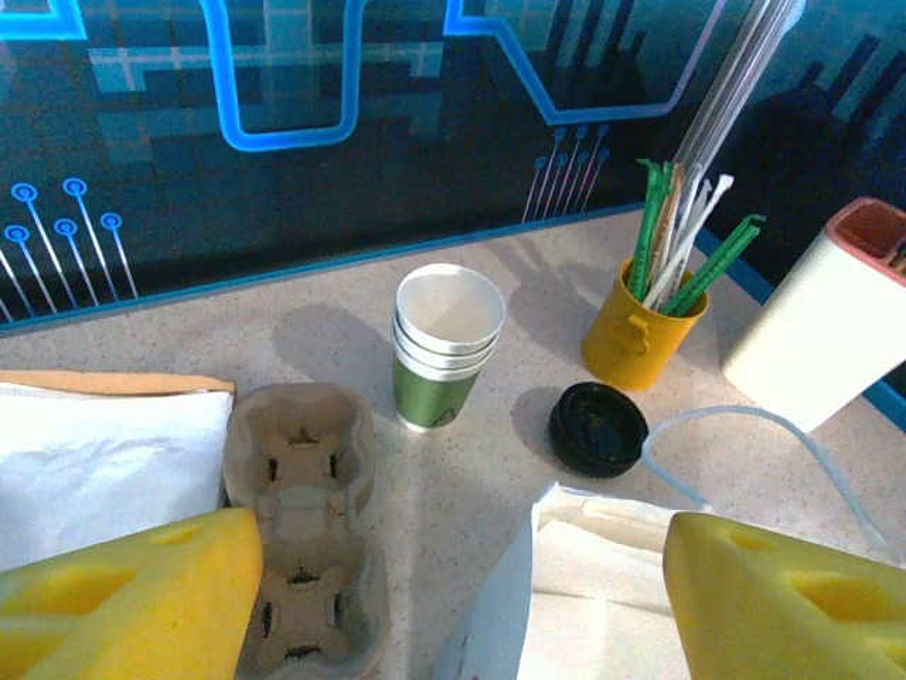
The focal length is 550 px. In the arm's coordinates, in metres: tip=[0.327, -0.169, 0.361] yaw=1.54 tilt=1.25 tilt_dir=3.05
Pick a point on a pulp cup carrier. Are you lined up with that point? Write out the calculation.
Pulp cup carrier: pixel (302, 524)
Going straight down, the gripper lands: below the picture
Gap right in the picture ≈ -0.055 m
Gap up in the picture ≈ 0.122 m
Picture right, in the arm's axes = (cos(yaw), sin(yaw)) = (cos(1.54), sin(1.54)) = (0.031, 1.000)
Picture up, in the arm's axes = (-sin(yaw), cos(yaw)) = (-1.000, 0.031)
Move = gap right * picture right + gap up * picture up = -0.055 * (0.031, 1.000) + 0.122 * (-1.000, 0.031) = (-0.124, -0.051) m
New position = tip + move = (0.327, -0.169) + (-0.124, -0.051) = (0.203, -0.220) m
Distance to move = sqrt((-0.124)^2 + (-0.051)^2) = 0.134 m
Lined up (within 0.02 m)? 0.134 >= 0.02, so no
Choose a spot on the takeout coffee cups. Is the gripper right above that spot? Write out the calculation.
Takeout coffee cups: pixel (448, 347)
Going straight down, the gripper lands: below the picture
Gap right in the picture ≈ 0.029 m
Gap up in the picture ≈ 0.241 m
Picture right, in the arm's axes = (cos(yaw), sin(yaw)) = (cos(1.54), sin(1.54)) = (0.031, 1.000)
Picture up, in the arm's axes = (-sin(yaw), cos(yaw)) = (-1.000, 0.031)
Move = gap right * picture right + gap up * picture up = 0.029 * (0.031, 1.000) + 0.241 * (-1.000, 0.031) = (-0.240, 0.036) m
New position = tip + move = (0.327, -0.169) + (-0.240, 0.036) = (0.087, -0.133) m
Distance to move = sqrt((-0.240)^2 + 0.036^2) = 0.243 m
Lined up (within 0.02 m)? 0.243 >= 0.02, so no
